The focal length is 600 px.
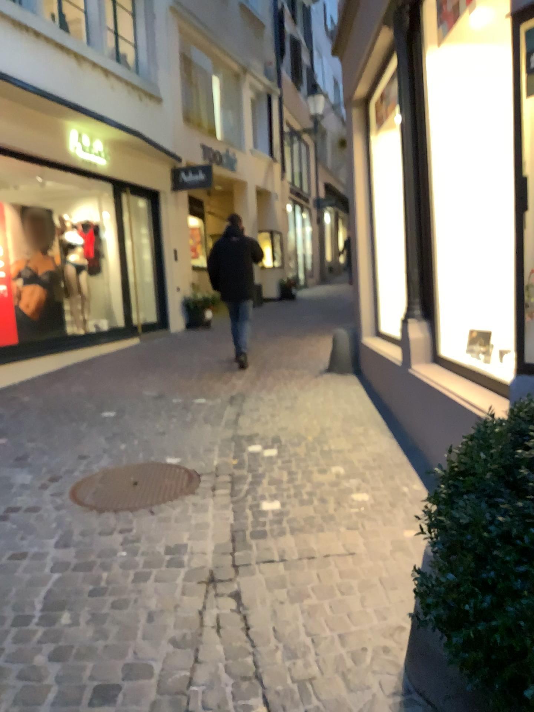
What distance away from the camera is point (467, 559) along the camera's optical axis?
0.94 metres

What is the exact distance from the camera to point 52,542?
2.77 meters

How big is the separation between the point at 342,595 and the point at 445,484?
1.31m

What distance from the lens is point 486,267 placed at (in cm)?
364

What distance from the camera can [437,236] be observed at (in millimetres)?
3711

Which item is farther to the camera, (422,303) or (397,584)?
(422,303)

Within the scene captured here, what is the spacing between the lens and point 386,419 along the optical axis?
433 cm

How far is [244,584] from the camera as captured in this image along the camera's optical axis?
2.37 meters

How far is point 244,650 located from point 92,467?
203 centimetres

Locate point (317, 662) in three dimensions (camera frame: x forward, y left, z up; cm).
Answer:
(190, -16, -100)

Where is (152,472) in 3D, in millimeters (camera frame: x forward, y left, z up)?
(3613, 685, -756)

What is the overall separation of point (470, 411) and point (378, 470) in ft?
2.63

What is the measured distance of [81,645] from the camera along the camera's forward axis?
6.62 feet

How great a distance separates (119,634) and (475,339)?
2516 millimetres

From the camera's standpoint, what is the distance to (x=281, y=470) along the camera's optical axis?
11.8ft

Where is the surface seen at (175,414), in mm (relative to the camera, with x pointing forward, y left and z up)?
(4832, 735, -537)

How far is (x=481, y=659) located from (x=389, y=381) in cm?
358

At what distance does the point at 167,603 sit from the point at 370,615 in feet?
2.48

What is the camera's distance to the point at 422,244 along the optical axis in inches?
146
